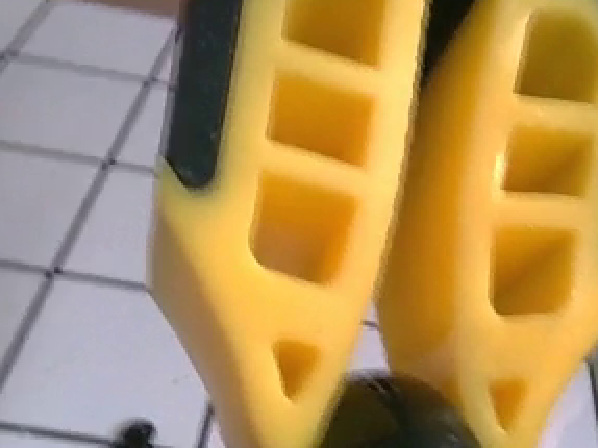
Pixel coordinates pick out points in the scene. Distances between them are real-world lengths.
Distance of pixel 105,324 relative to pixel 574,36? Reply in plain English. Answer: The 3D distance between pixel 574,36 and pixel 105,324 comes to 368 mm.
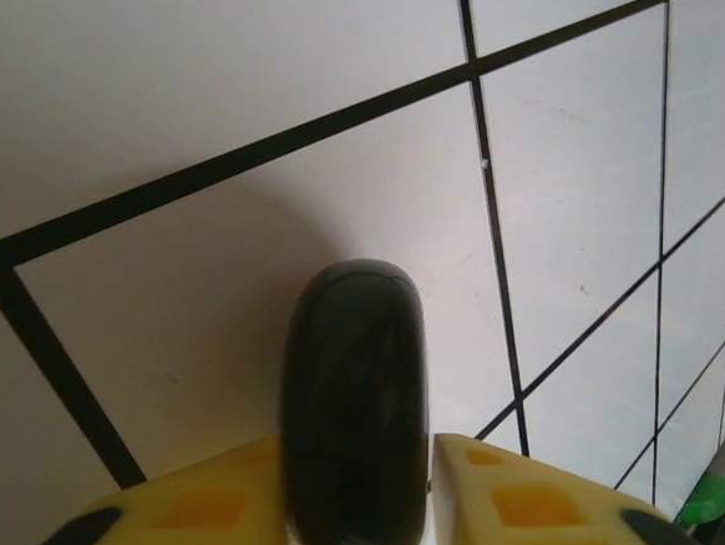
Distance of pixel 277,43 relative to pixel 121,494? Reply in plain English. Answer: The 3D distance between pixel 121,494 and pixel 277,43 comes to 73 mm.
